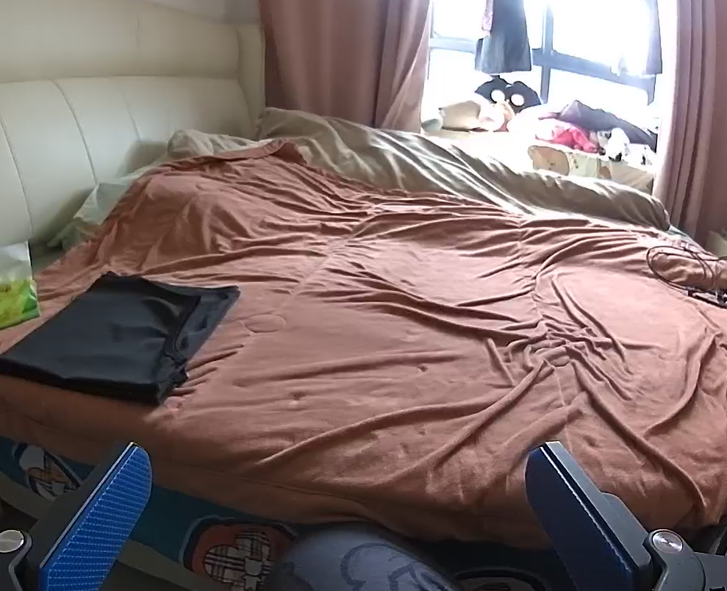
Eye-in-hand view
Question: How far is the point at (226, 23) to the point at (371, 492)? Answer in centimeters.
Answer: 189.5 cm

Question: Relative to the camera, is the point at (323, 400) nearer than the point at (13, 28)?
Answer: yep

Question: Of the two, the point at (226, 23) and the point at (659, 215), which one is farther back?
Answer: the point at (226, 23)

Question: which is deeper the point at (86, 301) or the point at (503, 507)
Answer: the point at (86, 301)

